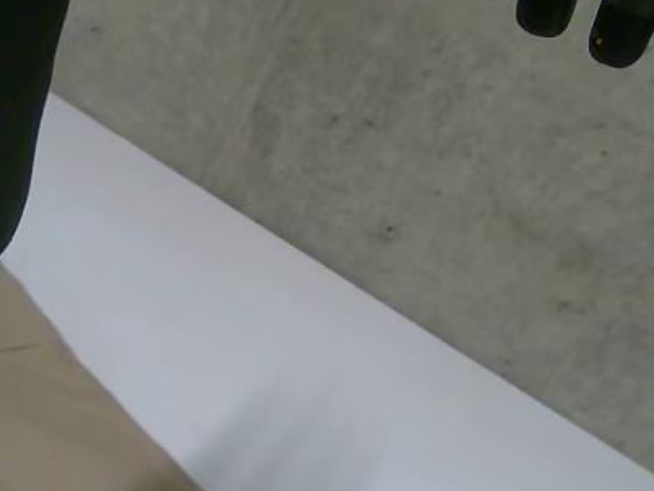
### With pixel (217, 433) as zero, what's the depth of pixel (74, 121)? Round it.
Pixel (74, 121) is 31 centimeters farther back.

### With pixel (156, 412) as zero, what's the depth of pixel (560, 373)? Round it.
Pixel (560, 373) is 26 centimeters farther back.

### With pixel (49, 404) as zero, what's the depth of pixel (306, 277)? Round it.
Pixel (306, 277) is 32 centimeters farther back.

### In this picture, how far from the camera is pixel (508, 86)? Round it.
It's roughly 63 centimeters from the lens.

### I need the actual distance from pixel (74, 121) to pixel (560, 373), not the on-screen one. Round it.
I get 61 centimeters.

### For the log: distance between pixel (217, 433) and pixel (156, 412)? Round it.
I get 4 centimeters.

